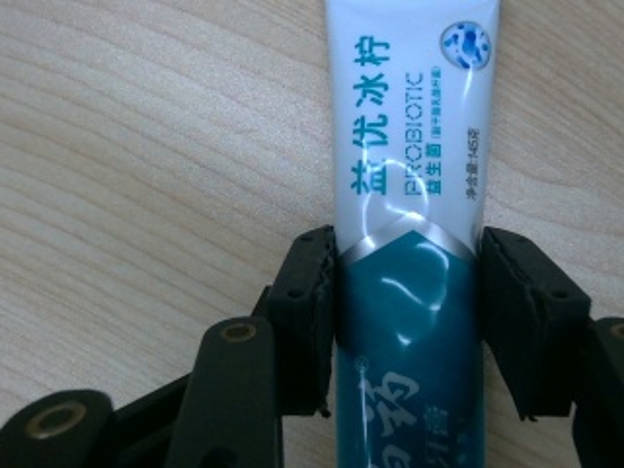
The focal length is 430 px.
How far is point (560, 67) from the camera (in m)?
0.113
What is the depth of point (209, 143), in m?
0.113
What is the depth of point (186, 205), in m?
0.112
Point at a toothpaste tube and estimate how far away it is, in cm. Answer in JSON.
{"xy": [410, 47], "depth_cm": 8.5}
